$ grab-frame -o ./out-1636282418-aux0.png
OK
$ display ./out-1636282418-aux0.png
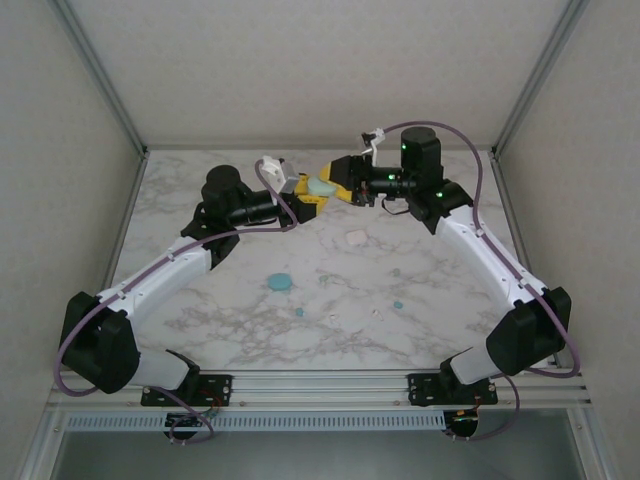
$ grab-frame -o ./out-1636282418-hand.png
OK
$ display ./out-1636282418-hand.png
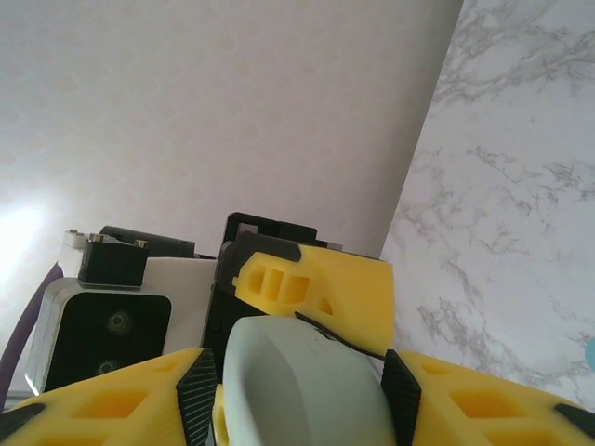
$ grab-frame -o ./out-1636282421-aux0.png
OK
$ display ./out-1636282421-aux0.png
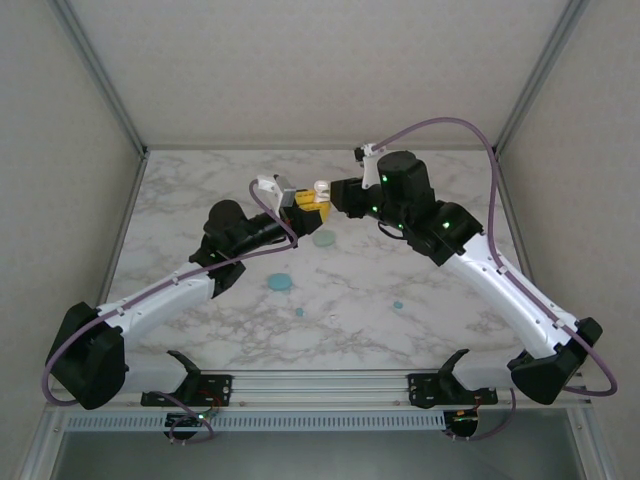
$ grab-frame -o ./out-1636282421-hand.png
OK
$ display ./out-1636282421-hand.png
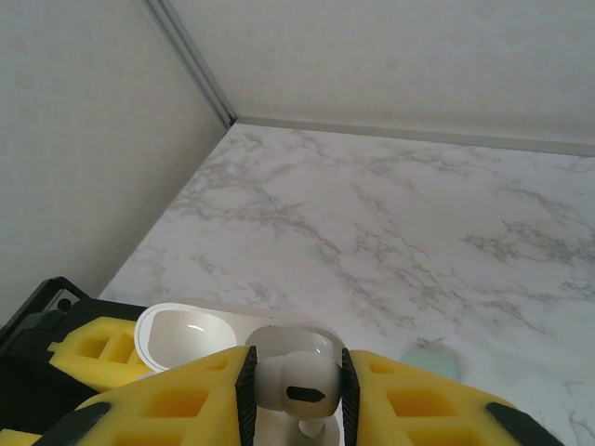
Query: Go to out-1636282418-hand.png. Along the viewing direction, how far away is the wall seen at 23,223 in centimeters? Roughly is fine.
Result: 60 cm
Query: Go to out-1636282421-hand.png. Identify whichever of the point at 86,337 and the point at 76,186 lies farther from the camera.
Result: the point at 76,186
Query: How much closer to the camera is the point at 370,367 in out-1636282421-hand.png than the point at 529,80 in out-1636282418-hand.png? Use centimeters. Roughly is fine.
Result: 39 cm
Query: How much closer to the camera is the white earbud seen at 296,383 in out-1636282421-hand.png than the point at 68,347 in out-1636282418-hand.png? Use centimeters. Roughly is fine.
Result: 4 cm
